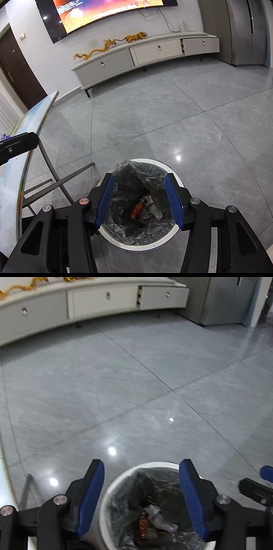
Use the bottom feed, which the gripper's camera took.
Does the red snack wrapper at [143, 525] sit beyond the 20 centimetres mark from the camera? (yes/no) yes
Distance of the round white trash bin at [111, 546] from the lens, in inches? About 10.6 inches.
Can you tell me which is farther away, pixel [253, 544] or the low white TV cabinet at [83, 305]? The low white TV cabinet at [83, 305] is deeper.
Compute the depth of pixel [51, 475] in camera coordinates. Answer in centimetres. That's 60.7 centimetres.
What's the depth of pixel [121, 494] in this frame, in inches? Roughly 13.6 inches from the viewpoint.
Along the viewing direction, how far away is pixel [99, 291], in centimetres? I'd say 117.0 centimetres.
